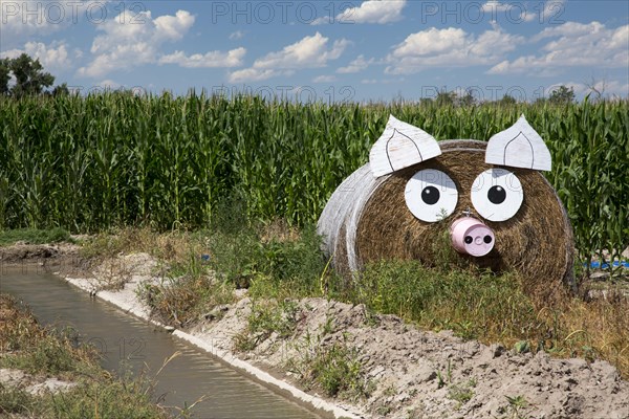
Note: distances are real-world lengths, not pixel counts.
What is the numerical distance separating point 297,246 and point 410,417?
5251 millimetres

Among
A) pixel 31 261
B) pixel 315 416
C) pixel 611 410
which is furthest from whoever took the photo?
pixel 31 261

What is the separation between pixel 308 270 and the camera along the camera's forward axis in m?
11.4

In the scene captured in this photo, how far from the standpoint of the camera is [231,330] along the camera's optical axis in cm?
1039

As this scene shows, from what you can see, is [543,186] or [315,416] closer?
[315,416]

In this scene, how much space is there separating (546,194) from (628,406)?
518 cm

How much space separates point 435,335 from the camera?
8.42 m

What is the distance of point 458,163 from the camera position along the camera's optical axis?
11148 millimetres

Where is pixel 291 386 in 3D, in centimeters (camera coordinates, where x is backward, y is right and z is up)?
(-845, -20, -159)

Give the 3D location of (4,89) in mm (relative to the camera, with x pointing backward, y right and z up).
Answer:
(-43938, -14550, 5638)

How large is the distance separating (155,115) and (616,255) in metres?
10.1

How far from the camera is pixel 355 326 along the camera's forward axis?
29.2 feet

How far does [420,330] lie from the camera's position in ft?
28.8

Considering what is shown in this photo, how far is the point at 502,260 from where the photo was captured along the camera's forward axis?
11164 mm

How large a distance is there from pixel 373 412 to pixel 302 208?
10.4m

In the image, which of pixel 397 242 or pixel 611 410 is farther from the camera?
pixel 397 242

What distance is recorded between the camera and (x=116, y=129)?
19.9 metres

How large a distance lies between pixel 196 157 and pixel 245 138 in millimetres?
1100

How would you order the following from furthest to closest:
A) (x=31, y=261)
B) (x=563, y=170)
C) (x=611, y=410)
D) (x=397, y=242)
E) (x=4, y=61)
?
(x=4, y=61) → (x=31, y=261) → (x=563, y=170) → (x=397, y=242) → (x=611, y=410)

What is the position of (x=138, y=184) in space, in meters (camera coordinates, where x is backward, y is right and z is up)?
(-19.47, -3.65, 0.51)

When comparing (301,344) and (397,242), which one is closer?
(301,344)

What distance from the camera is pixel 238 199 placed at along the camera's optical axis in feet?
61.0

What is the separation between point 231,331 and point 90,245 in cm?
748
